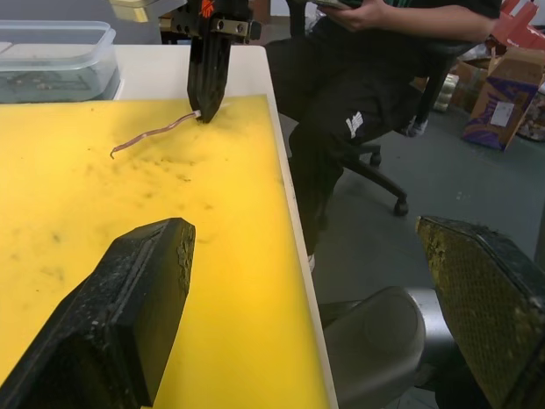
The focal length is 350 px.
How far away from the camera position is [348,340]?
1.173 ft

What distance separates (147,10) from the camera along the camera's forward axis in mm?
228

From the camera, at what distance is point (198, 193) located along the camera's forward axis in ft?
0.819

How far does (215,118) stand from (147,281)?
0.288 m

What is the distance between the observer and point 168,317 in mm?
74

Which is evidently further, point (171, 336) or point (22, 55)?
point (22, 55)

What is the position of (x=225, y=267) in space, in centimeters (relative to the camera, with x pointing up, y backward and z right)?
(-3.6, -20.2, -2.7)

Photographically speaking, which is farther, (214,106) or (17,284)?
(214,106)

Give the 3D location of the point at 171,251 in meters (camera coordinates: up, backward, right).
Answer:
(-0.011, -0.078, -0.023)

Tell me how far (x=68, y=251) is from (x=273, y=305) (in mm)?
125

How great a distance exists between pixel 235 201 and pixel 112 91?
10.28 inches

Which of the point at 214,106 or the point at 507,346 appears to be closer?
the point at 507,346

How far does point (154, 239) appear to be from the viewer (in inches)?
3.05

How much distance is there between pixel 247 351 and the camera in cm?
16.5

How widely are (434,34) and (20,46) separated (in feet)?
2.844

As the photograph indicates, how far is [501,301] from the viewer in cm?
6.5

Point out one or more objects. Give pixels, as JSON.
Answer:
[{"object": "seated person", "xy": [379, 61]}]

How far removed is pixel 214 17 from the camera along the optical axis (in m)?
0.263
